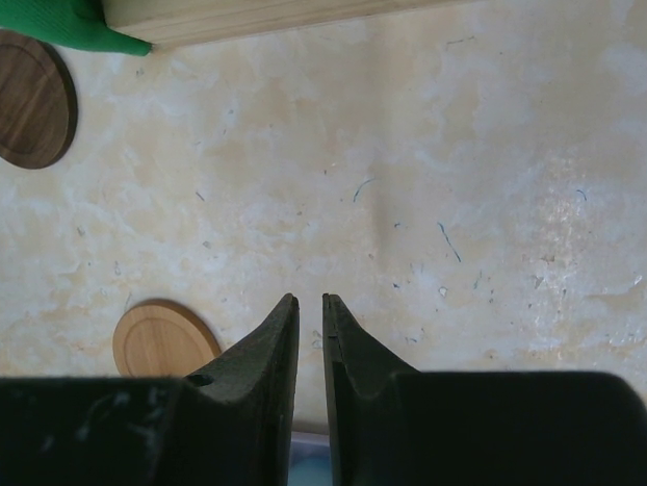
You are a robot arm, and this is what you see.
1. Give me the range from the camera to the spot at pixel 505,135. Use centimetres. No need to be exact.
roughly 20 centimetres
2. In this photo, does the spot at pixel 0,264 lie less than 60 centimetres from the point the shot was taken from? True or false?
true
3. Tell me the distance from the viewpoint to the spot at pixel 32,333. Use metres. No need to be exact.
roughly 0.33 metres
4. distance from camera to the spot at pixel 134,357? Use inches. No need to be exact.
roughly 12 inches
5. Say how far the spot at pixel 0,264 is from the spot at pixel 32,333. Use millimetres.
roughly 61 millimetres
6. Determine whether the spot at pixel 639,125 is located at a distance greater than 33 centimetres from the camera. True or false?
false
